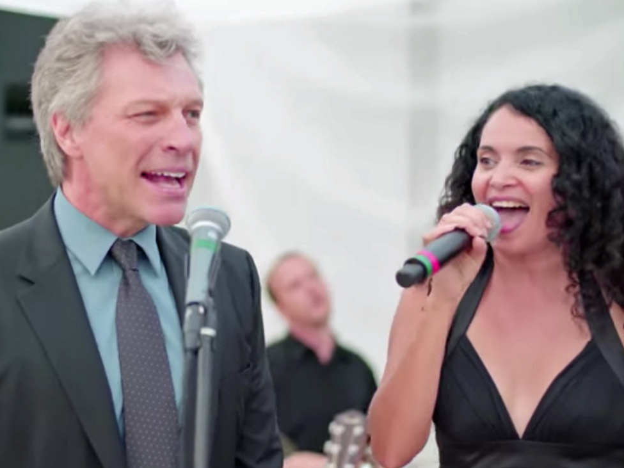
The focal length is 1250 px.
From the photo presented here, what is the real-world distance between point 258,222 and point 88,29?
9.30 ft

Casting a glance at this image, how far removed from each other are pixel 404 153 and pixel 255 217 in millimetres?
731

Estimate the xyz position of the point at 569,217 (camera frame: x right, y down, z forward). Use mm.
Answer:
(654, -42, 3167)

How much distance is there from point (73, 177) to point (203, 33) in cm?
264

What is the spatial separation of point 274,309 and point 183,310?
3.61 meters

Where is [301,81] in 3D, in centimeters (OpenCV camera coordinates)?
(-5, -64, 529)

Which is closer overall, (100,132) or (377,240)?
(100,132)

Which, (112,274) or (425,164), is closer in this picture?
(112,274)

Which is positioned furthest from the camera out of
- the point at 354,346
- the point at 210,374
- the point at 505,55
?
the point at 354,346

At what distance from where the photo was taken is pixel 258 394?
2.77 metres

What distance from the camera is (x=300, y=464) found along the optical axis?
177 inches

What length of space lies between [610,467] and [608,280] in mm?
467

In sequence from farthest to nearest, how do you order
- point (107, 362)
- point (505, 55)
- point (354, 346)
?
point (354, 346), point (505, 55), point (107, 362)

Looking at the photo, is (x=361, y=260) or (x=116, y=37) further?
(x=361, y=260)

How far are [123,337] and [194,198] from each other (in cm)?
281

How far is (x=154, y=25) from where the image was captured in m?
2.61

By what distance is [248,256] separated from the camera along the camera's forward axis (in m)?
2.86

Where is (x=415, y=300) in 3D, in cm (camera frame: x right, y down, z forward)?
(26, 16, 308)

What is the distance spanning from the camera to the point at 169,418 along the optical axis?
2512 millimetres

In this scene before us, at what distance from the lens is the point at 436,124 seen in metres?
4.94

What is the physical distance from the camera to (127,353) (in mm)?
2537

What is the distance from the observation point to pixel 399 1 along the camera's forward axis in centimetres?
502

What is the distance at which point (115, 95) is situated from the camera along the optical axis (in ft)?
8.40
